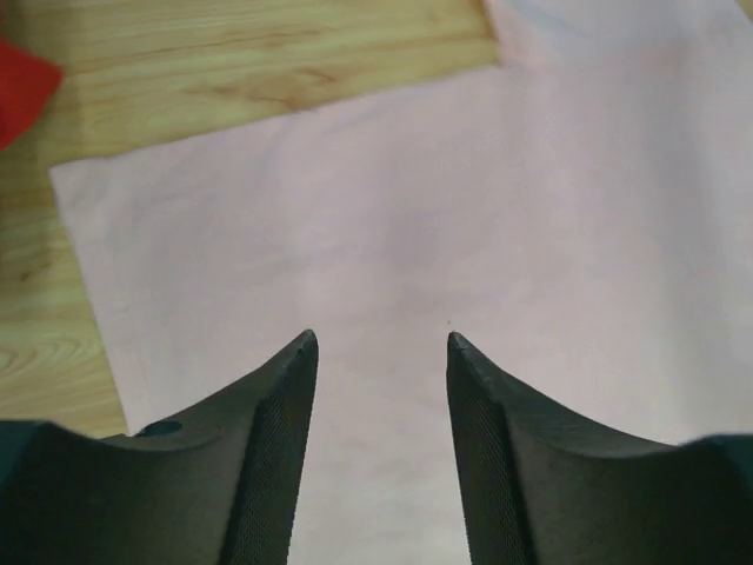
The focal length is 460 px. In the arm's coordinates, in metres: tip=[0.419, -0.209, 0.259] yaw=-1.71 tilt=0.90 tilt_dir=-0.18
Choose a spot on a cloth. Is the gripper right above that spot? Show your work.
Cloth: pixel (553, 212)
Where the gripper would land: (371, 319)
Offset right in the picture ≈ 0.159 m
Offset up in the picture ≈ 0.094 m
Picture right, in the arm's axes = (cos(yaw), sin(yaw)) = (cos(-1.71), sin(-1.71)) = (-0.139, -0.990)
Picture up, in the arm's axes = (-sin(yaw), cos(yaw)) = (0.990, -0.139)
Move = offset right × picture right + offset up × picture up = 0.159 × (-0.139, -0.990) + 0.094 × (0.990, -0.139) = (0.071, -0.170) m
Target = tip + move = (0.419, -0.209) + (0.071, -0.170) = (0.490, -0.379) m
Length of the move = √(0.071² + (-0.170)²) = 0.184 m
Lined up (within 0.02 m)? 0.184 ≥ 0.02, so no
